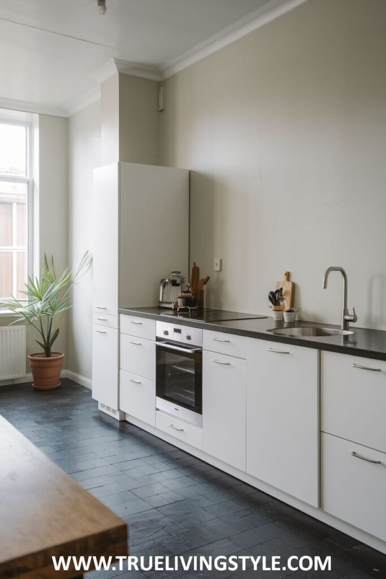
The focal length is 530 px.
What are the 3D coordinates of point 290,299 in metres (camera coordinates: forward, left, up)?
(3.26, -0.60, -0.06)

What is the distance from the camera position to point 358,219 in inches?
112

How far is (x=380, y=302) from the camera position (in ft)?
8.98

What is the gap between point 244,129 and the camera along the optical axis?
12.1ft

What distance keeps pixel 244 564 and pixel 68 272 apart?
14.0 feet

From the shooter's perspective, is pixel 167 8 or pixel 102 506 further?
pixel 167 8

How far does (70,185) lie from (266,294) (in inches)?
124

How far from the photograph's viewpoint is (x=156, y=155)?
4723 mm

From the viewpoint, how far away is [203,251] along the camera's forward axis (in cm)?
418

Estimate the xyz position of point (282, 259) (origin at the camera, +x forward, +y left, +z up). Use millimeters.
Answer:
(3383, -572, 190)

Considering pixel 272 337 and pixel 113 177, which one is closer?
pixel 272 337

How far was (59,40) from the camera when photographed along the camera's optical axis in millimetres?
3990

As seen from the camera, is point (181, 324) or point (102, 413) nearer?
point (181, 324)

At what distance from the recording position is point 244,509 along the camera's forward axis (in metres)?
2.62

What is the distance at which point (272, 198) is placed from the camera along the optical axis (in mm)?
3453

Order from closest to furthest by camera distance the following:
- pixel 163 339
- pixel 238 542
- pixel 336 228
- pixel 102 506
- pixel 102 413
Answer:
pixel 102 506 → pixel 238 542 → pixel 336 228 → pixel 163 339 → pixel 102 413

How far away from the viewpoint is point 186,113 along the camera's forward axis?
4.36 metres

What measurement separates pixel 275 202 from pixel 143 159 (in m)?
1.64

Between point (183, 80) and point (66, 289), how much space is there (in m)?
2.61

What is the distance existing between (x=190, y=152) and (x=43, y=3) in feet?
4.90

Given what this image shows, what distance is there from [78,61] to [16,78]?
79 centimetres

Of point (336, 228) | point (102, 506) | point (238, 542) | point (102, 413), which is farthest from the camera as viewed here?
point (102, 413)

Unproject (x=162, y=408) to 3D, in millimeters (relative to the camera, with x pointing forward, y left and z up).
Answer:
(3617, 209, -815)
